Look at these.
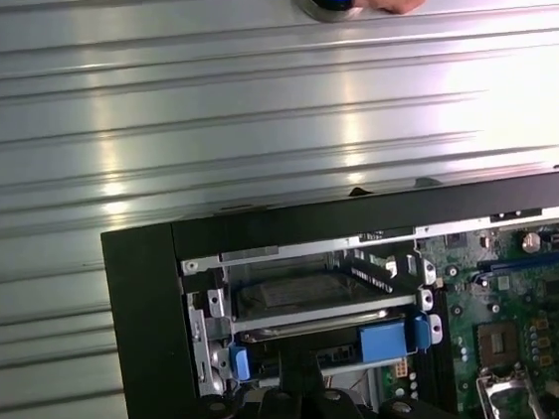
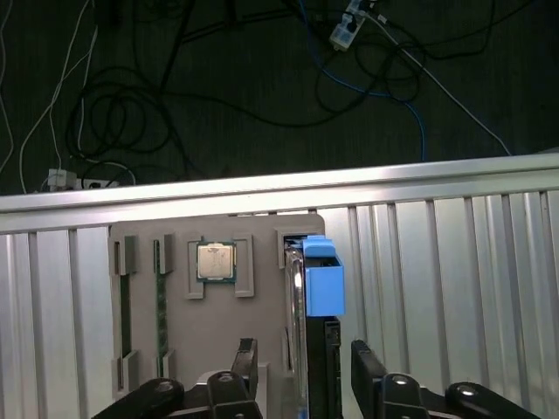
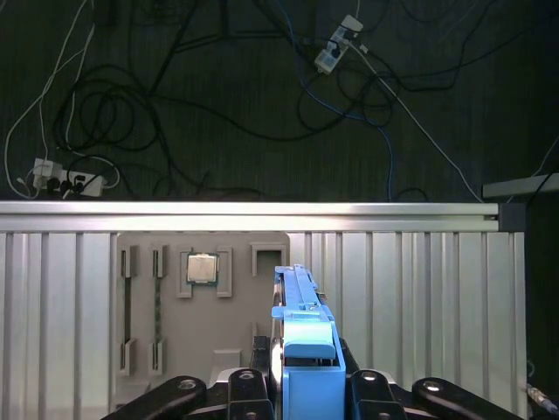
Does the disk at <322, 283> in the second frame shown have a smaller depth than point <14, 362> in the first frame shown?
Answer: yes
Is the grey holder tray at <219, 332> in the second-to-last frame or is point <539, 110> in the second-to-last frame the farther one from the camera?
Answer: point <539, 110> in the second-to-last frame
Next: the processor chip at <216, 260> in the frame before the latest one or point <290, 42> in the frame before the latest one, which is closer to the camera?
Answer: the processor chip at <216, 260> in the frame before the latest one
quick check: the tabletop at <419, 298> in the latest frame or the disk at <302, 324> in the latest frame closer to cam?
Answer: the disk
